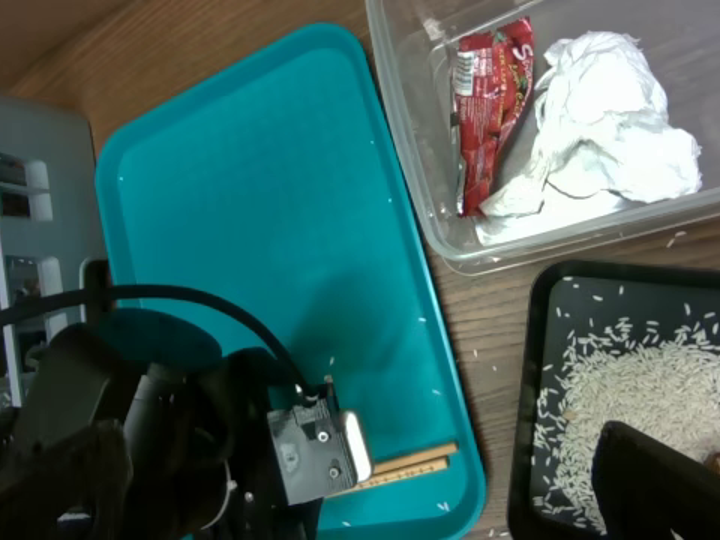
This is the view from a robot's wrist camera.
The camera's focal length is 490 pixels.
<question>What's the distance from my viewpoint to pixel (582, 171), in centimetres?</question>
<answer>31.5 cm</answer>
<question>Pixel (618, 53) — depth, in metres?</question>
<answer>0.277 m</answer>
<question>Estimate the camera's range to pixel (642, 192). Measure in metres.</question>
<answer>0.297 m</answer>
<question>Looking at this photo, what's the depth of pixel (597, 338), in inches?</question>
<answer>12.5 in</answer>
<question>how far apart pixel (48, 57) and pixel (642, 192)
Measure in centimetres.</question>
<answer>61.7 cm</answer>
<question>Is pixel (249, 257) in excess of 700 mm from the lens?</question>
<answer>No</answer>
